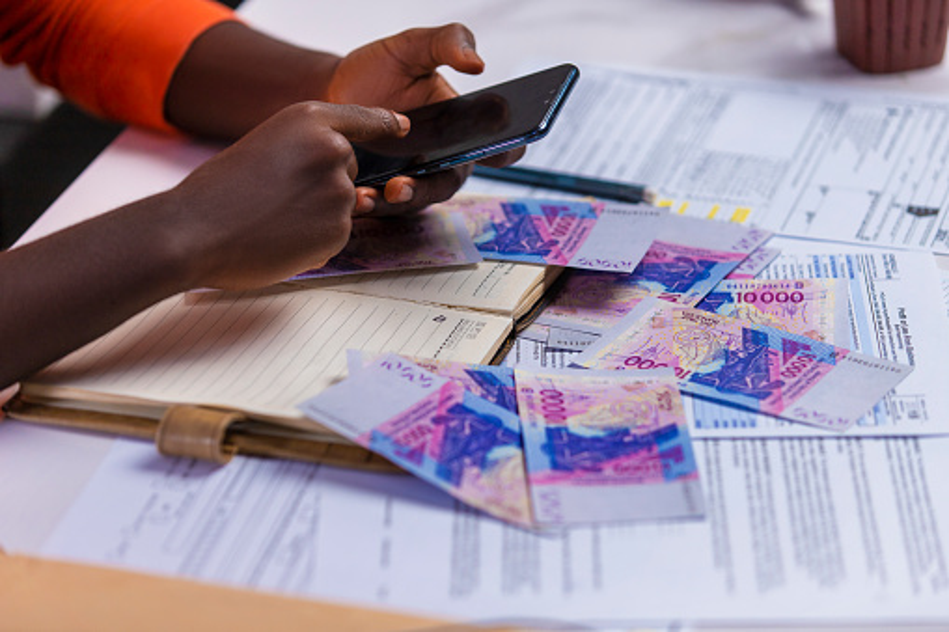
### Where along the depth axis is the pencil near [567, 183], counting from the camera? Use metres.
roughly 0.827 m

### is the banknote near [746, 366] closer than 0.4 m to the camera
no

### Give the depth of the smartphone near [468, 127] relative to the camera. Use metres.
roughly 0.742 m

